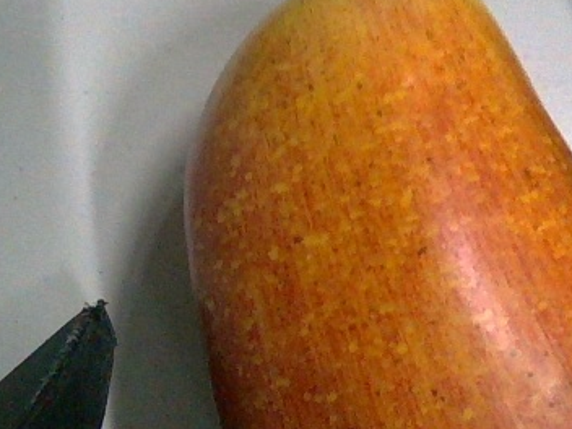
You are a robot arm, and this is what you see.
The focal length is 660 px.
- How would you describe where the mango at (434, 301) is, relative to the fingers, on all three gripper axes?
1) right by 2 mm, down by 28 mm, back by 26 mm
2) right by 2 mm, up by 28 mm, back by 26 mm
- 2)
